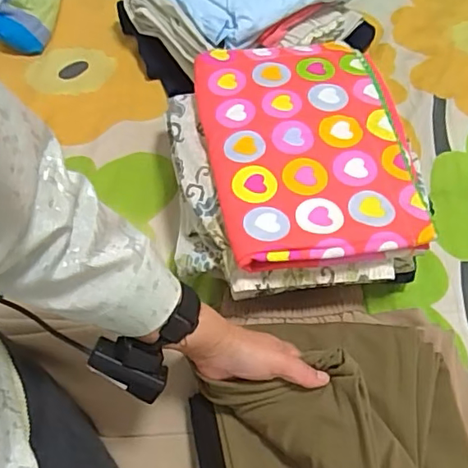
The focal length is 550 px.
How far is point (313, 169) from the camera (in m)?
0.585
